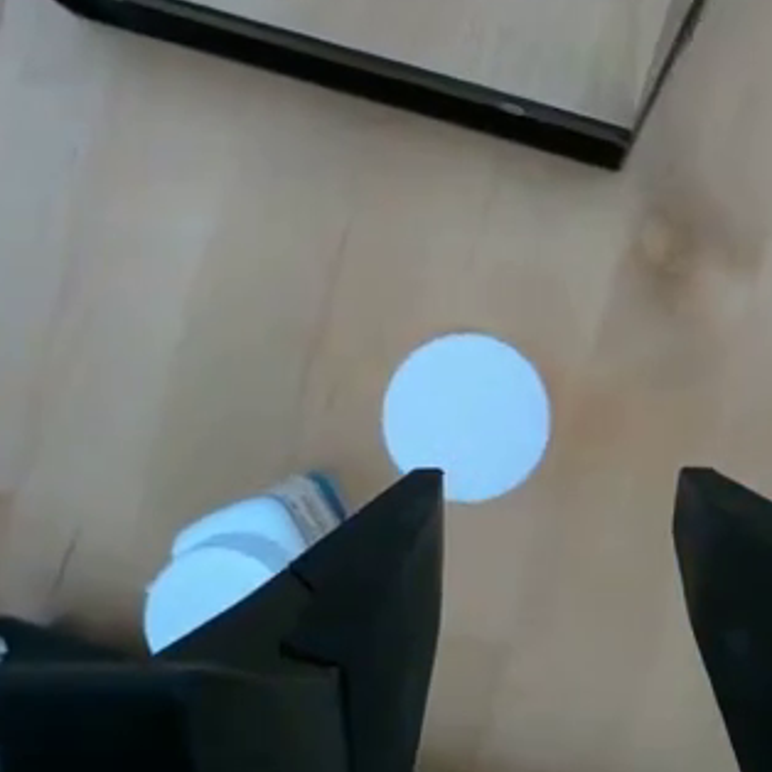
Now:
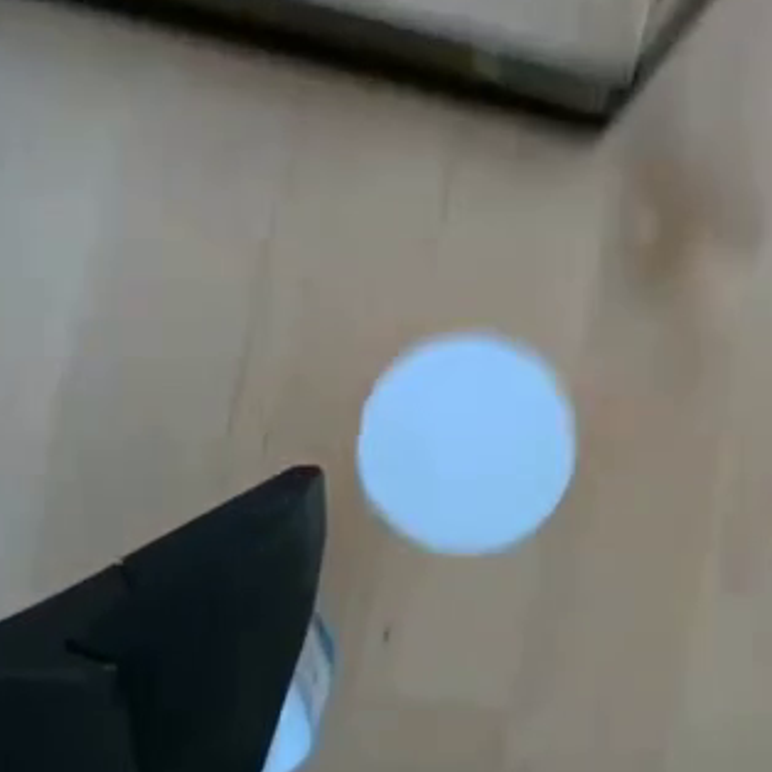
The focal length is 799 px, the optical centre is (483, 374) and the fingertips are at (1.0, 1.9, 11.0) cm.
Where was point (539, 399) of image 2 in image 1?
[524, 387]
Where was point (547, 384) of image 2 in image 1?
[534, 375]
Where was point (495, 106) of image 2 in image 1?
[527, 146]
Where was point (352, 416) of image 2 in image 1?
[393, 389]
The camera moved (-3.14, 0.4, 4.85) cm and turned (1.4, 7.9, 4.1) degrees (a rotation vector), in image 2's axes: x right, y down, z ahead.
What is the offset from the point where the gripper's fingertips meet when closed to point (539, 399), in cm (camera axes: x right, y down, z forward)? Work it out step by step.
Same point in image 1: (524, 387)
Lens distortion: small
Corrected for the turn = (524, 387) rotated by (-1.4, -7.9, -4.1) degrees = (415, 408)
Disparity in x = 415 − 539 = -124 px
Pixels from centre = 415 − 483 = -68 px
Depth = (focal length × move right − pixels from centre × move ahead) / disparity = (799 × (-3.14) − (-68) × 4.85) / (-124) = (-2508.86 − (-329.8)) / (-124) = -2179.06 / (-124) = 17.6 cm
Right of the camera = (x − centre x) × depth / focal length = (539 − 483) × 17.6 / 799 = 1.2 cm
Down from the camera = (y − centre y) × depth / focal length = (399 − 374) × 17.6 / 799 = 0.6 cm
Offset = (right, down, depth) − fingertips = (1.2, 0.6, 17.6) − (1.0, 1.9, 11.0) = (0.2, -1.3, 6.6) cm
Would the fingertips close on that exact spot? no
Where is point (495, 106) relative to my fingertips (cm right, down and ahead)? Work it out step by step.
Same point in image 1: (527, 146)
Lens distortion: small
Corrected for the turn = (527, 146) rotated by (-1.4, -7.9, -4.1) degrees = (401, 168)
Disparity in x = 401 − 495 = -94 px
Pixels from centre = 401 − 483 = -82 px
Depth = (focal length × move right − pixels from centre × move ahead) / disparity = (799 × (-3.14) − (-82) × 4.85) / (-94) = (-2508.86 − (-397.7)) / (-94) = -2111.16 / (-94) = 22.5 cm
Right of the camera = (x − centre x) × depth / focal length = (495 − 483) × 22.5 / 799 = 0.3 cm
Down from the camera = (y − centre y) × depth / focal length = (106 − 374) × 22.5 / 799 = -7.5 cm
Offset = (right, down, depth) − fingertips = (0.3, -7.5, 22.5) − (1.0, 1.9, 11.0) = (-0.7, -9.4, 11.5) cm
Would the fingertips close on that exact spot? no
